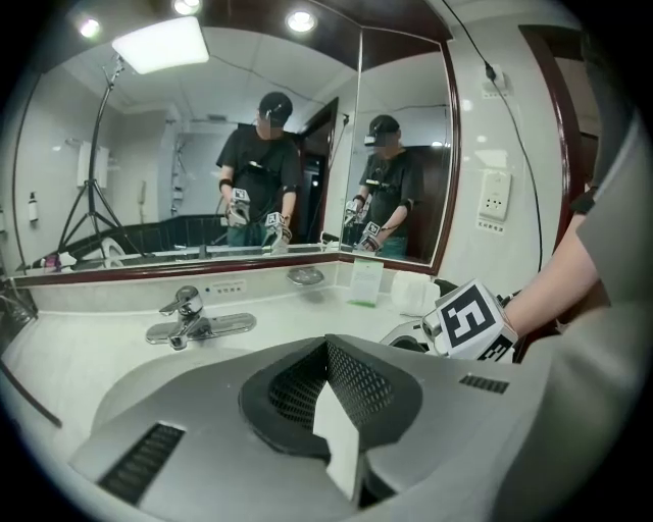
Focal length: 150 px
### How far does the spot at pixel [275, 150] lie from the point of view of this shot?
About 82.9cm.

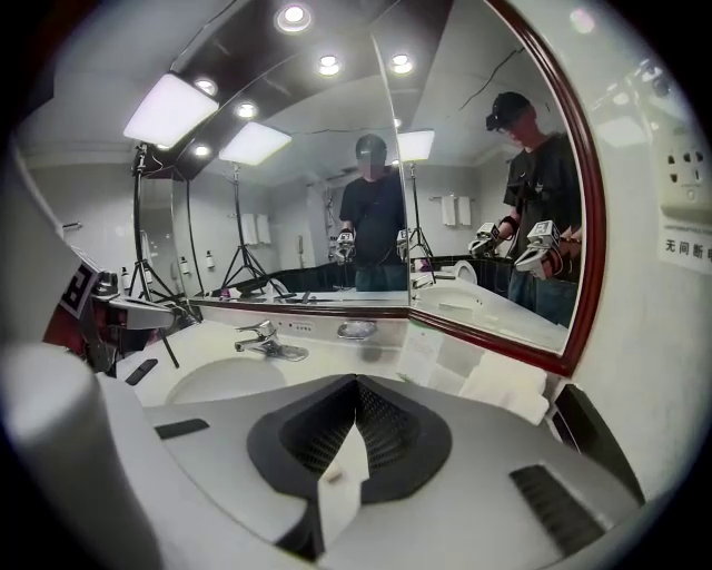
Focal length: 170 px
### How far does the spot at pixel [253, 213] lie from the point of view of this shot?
About 174.0cm.

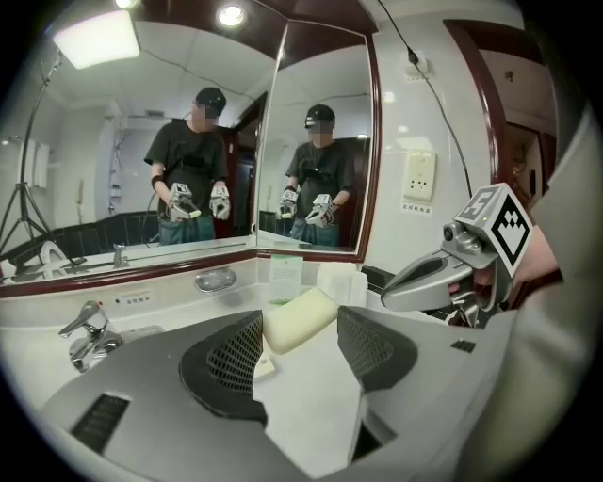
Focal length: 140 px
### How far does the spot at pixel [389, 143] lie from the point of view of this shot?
About 37.0cm.

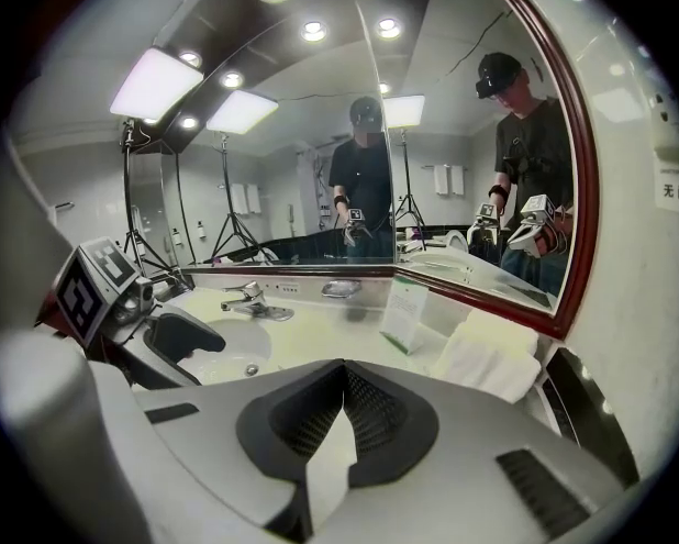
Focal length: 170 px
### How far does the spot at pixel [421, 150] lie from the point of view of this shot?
About 165.3cm.

